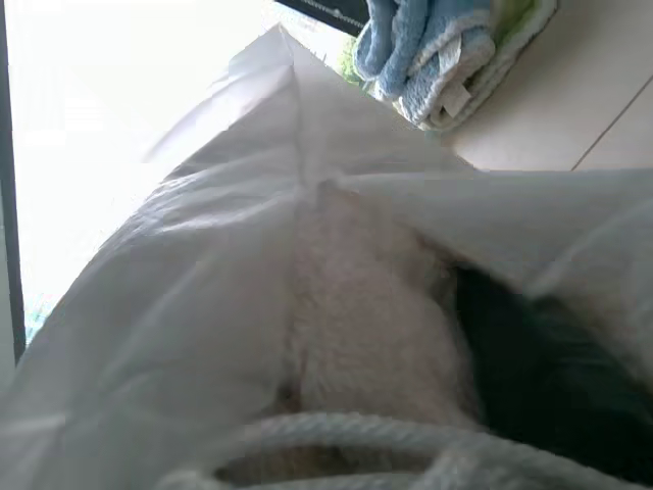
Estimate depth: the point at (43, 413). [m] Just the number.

0.065

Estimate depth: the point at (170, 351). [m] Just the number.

0.062

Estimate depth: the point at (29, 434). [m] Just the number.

0.064

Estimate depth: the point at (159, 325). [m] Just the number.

0.064

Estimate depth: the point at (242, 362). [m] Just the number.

0.062

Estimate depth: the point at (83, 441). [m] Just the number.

0.061

